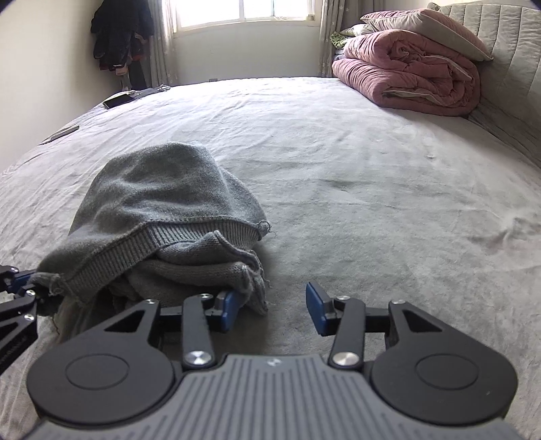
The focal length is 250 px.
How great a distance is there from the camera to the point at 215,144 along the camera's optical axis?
47.2 cm

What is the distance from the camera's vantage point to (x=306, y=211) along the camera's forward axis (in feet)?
0.982

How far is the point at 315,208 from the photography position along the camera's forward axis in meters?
0.304

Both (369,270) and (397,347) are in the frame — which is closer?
(397,347)

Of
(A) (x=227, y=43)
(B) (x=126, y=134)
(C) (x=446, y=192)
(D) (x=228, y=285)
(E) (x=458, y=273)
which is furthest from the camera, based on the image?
(A) (x=227, y=43)

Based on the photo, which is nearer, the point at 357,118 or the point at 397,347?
the point at 397,347

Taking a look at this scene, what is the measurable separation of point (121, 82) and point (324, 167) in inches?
103.30

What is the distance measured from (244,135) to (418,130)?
455 millimetres

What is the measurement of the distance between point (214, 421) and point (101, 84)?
2772 mm

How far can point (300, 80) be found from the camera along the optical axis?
1.170 metres

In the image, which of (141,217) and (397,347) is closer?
(397,347)

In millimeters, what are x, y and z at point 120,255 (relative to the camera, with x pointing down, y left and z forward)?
(18, 93, 133)

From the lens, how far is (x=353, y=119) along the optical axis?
0.593 metres

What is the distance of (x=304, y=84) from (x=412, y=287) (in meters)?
1.101

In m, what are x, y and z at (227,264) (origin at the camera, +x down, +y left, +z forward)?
(0.022, 0.025, 0.135)

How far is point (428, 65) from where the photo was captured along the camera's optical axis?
648mm

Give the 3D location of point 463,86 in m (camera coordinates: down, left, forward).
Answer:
(-0.553, -0.761, 0.663)

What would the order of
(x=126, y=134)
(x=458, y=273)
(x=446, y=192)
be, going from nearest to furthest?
(x=458, y=273) < (x=446, y=192) < (x=126, y=134)

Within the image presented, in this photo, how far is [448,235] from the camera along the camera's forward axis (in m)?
0.255

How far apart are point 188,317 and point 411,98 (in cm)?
96.5

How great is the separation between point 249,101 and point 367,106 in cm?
39.3

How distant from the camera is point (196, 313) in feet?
0.279

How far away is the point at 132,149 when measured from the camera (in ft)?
1.625
